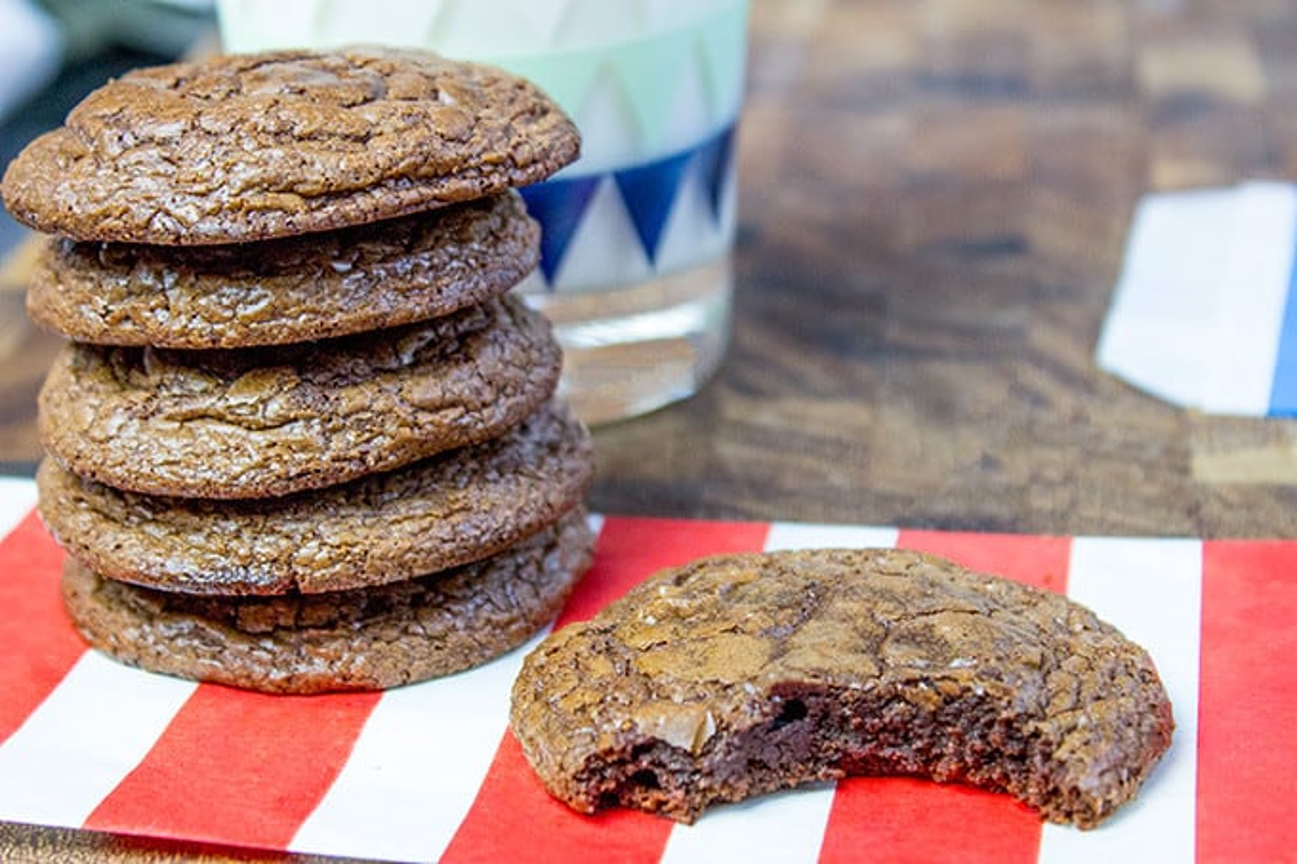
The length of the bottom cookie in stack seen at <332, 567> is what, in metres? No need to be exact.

0.07 meters.

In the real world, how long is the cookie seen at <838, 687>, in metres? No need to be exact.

0.08 meters.

